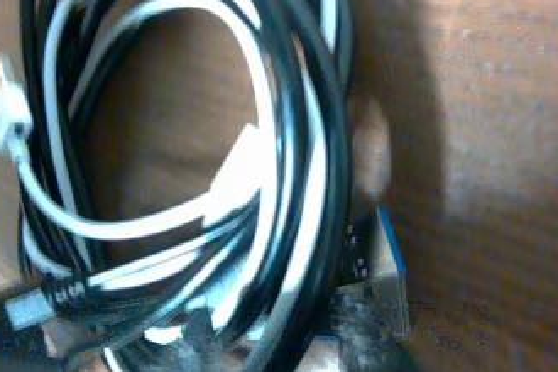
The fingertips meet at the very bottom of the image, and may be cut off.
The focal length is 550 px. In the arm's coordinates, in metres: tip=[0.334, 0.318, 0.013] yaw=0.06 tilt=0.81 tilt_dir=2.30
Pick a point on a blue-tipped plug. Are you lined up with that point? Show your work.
Blue-tipped plug: at (388, 271)
Going straight down, the gripper lands at: (269, 367)
Offset right in the image ~ 0.017 m
Offset up in the image ~ 0.017 m
Image right, in the arm's axes = (cos(yaw), sin(yaw)) = (cos(0.06), sin(0.06)) = (0.998, 0.060)
Image up, in the arm's axes = (-sin(yaw), cos(yaw)) = (-0.060, 0.998)
Move = offset right * image right + offset up * image up = 0.017 * (0.998, 0.060) + 0.017 * (-0.060, 0.998) = (0.016, 0.018) m
Target = tip + move = (0.334, 0.318) + (0.016, 0.018) = (0.350, 0.336) m
Distance to move = sqrt(0.016**2 + 0.018**2) = 0.024 m
Lined up (within 0.02 m)? 0.024 >= 0.02, so no
